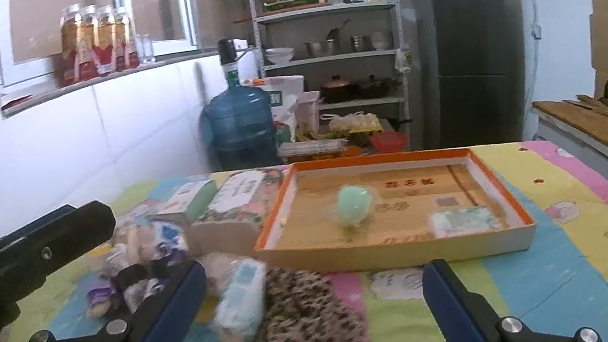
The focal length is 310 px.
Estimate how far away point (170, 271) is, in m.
0.249
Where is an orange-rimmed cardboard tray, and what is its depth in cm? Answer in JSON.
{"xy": [521, 227], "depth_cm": 25.8}
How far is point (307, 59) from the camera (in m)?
2.000
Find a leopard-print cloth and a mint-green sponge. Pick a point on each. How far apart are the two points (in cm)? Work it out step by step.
Leopard-print cloth: pixel (307, 314), depth: about 23.3 cm
Mint-green sponge: pixel (356, 205), depth: about 34.9 cm
Offset across the image: about 9.6 cm
Depth offset = 34.9 - 23.3 = 11.6 cm
Distance = sqrt(offset across the image^2 + depth offset^2) = sqrt(9.6^2 + 11.6^2) = 15.1 cm
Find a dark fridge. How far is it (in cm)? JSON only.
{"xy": [466, 53], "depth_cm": 171.4}
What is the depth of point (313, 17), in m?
2.093
